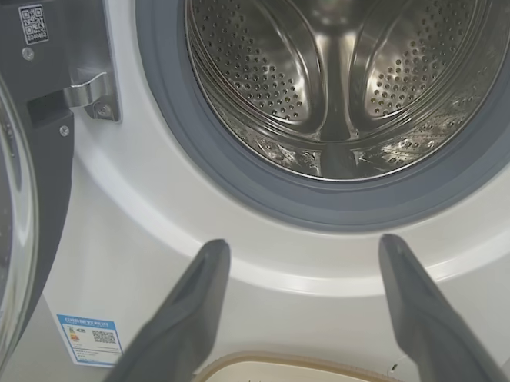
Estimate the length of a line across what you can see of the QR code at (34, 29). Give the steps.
Actual size ≈ 2.0 cm
Opposite edges: (29, 6), (37, 43)
Apparent size = √((37 - 29)² + (43 - 6)²) = 38 px
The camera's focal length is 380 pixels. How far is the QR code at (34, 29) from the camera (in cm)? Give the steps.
Distance from the camera = focal length · actual size / apparent size = 380 · 2.0 / 38 = 20.0 cm
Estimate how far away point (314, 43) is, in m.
0.589
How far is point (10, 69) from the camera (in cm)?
20.3
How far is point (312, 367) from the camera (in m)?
0.438
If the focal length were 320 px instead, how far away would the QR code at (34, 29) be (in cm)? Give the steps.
Distance from the camera = focal length · actual size / apparent size = 320 · 2.0 / 38 = 16.8 cm
